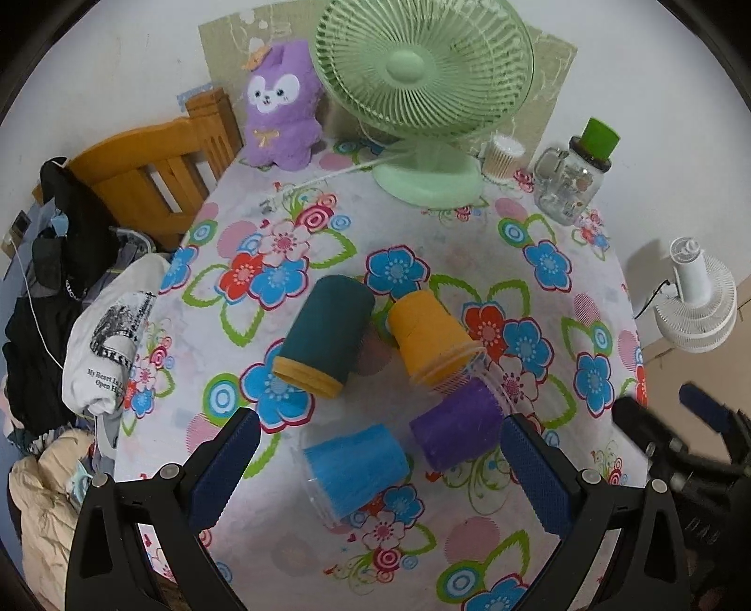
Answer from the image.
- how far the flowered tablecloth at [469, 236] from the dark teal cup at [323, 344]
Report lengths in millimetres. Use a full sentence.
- Measured in 3D, the distance from the flowered tablecloth at [469, 236] to the dark teal cup at [323, 344] is 250 millimetres.
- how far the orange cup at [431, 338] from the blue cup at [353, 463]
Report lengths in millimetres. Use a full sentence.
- Measured in 3D, the distance from the orange cup at [431, 338] to the blue cup at [353, 463] is 117 millimetres.
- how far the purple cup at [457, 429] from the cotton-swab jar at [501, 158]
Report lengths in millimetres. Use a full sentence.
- Measured in 3D, the distance from the purple cup at [457, 429] to the cotton-swab jar at [501, 158] is 408 millimetres.
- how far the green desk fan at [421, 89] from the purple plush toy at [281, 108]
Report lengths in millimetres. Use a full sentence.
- Measured in 3D, the distance from the green desk fan at [421, 89] to the purple plush toy at [281, 108] is 240 millimetres.
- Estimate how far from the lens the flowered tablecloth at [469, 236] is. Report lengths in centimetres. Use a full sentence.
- In this image, the depth of the flowered tablecloth at [469, 236] is roughly 36.2 centimetres.
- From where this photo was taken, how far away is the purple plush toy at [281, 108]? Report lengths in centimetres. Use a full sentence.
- The z-distance from the camera to the purple plush toy at [281, 108] is 31.2 centimetres.
